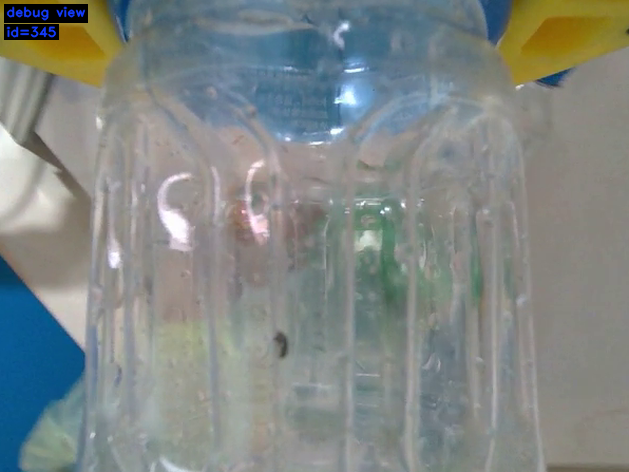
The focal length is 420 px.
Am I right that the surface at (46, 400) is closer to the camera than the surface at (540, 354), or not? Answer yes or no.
No.

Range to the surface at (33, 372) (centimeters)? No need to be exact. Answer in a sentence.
The surface at (33, 372) is at a depth of 58 centimeters.

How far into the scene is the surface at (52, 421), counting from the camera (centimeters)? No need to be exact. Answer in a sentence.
The z-distance from the camera to the surface at (52, 421) is 26 centimeters.

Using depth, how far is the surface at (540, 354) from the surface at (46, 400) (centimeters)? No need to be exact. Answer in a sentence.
Measured point to point, the surface at (540, 354) and the surface at (46, 400) are 63 centimeters apart.

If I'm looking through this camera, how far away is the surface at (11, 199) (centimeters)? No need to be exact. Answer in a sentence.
Relative to the camera, the surface at (11, 199) sits at a depth of 64 centimeters.

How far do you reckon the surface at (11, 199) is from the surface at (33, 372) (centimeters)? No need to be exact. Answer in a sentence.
The distance of the surface at (11, 199) from the surface at (33, 372) is about 27 centimeters.

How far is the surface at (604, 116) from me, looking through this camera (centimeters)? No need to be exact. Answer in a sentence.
Seen from the camera, the surface at (604, 116) lies at a depth of 27 centimeters.

